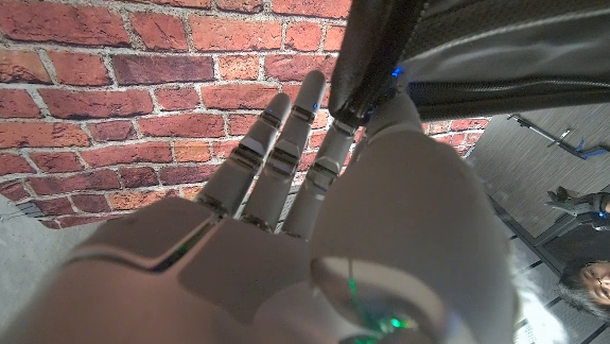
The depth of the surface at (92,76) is four hundred eighty-seven millimetres.
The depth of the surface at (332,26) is five hundred forty-five millimetres.
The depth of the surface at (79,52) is four hundred fifty-seven millimetres.
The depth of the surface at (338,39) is five hundred seventy-three millimetres.
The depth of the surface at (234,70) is five hundred fifty-one millimetres.
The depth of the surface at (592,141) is one thousand two hundred sixty-six millimetres.
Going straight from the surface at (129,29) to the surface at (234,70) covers one hundred ninety-two millimetres.
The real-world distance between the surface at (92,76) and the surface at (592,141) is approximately two thousand one hundred sixty-nine millimetres.
